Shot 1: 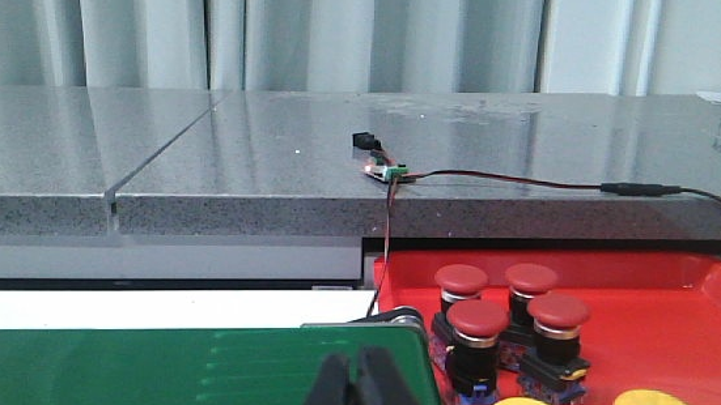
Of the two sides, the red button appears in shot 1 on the right.
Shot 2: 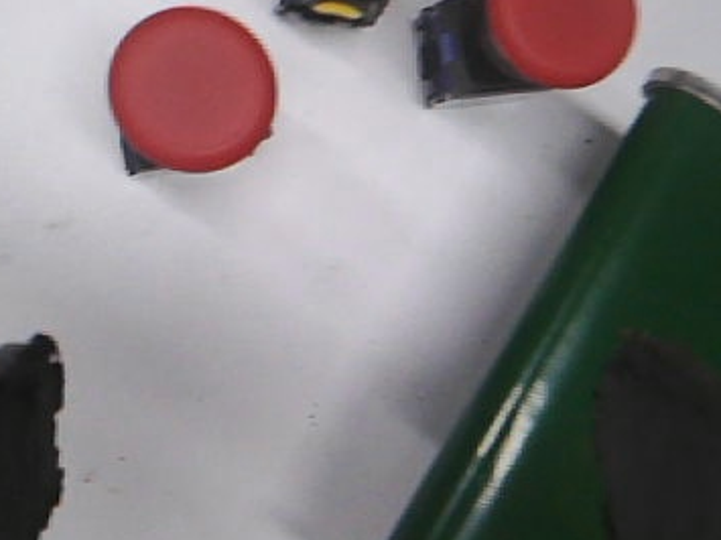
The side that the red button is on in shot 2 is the left.
